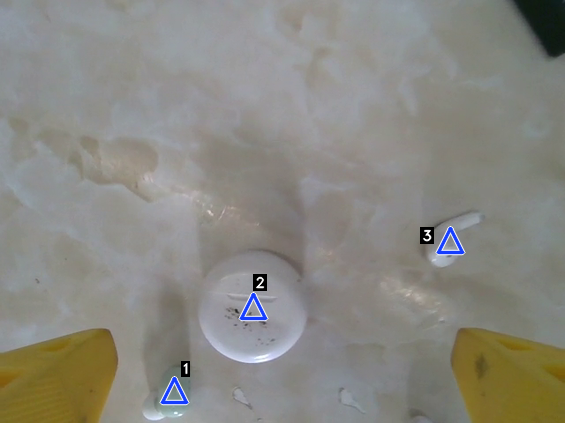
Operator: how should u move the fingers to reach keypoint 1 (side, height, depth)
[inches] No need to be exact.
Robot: left by 2, down by 3 and forward by 1
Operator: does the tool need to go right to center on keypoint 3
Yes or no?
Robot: yes
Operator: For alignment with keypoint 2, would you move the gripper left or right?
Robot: left
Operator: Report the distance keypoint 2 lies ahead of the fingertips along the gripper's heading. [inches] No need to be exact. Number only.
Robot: 2
